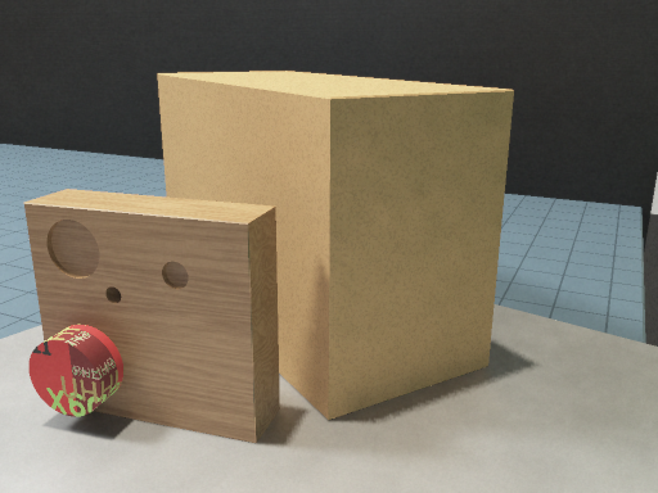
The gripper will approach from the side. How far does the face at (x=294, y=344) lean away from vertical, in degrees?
Approx. 0 deg
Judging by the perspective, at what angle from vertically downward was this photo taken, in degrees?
Approx. 72 deg
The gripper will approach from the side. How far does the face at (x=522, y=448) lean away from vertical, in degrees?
Approx. 90 deg
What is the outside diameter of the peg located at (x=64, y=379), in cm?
Approx. 4 centimetres
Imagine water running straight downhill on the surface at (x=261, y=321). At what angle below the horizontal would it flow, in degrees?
Approx. 90 deg
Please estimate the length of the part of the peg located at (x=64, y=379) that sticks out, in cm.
Approx. 2 centimetres
